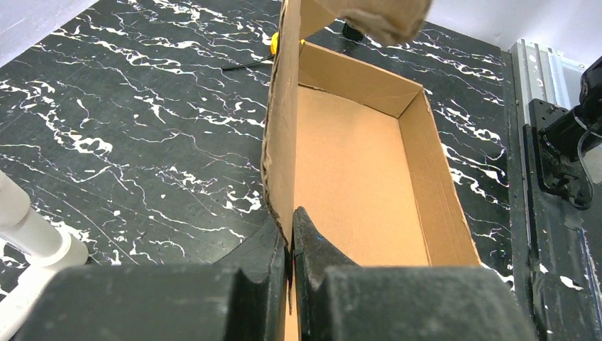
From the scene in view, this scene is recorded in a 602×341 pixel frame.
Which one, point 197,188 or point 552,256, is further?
point 552,256

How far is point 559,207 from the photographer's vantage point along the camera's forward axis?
1.406ft

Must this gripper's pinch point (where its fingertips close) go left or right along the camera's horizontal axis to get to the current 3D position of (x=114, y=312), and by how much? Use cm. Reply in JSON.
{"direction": "left", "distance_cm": 1.6}

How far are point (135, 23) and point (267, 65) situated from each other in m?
0.226

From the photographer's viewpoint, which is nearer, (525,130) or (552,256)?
(552,256)

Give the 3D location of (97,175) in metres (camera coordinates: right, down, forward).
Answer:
(-0.223, 0.003, 0.343)

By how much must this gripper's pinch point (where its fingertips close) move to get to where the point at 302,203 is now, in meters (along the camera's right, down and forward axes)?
(0.011, 0.017, 0.203)

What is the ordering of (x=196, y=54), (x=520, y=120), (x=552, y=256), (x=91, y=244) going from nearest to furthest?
(x=91, y=244), (x=552, y=256), (x=196, y=54), (x=520, y=120)

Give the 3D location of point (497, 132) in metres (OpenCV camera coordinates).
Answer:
(0.326, -0.066, 0.489)

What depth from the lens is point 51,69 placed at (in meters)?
0.412

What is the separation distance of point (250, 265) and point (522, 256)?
427mm

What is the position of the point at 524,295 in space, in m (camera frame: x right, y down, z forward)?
(0.267, 0.142, 0.354)

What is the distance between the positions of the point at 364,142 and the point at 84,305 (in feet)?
1.358

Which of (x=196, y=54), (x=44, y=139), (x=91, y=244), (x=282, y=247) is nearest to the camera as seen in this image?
(x=282, y=247)

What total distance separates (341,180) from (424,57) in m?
0.340

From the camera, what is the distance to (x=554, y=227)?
40.8cm

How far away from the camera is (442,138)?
0.460 meters

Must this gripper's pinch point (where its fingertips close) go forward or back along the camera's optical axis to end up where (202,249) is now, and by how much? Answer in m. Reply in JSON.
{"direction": "forward", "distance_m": 0.170}

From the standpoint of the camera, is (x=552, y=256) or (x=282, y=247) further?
(x=552, y=256)

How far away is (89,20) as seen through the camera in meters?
0.477

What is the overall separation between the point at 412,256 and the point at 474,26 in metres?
0.557

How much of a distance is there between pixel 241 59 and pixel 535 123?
49.5 centimetres

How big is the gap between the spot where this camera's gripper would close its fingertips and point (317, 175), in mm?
230

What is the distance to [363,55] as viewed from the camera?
537 millimetres

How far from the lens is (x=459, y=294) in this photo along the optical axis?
3.2 centimetres

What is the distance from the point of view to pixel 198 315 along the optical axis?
3.0 centimetres

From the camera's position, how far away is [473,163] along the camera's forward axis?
444 mm
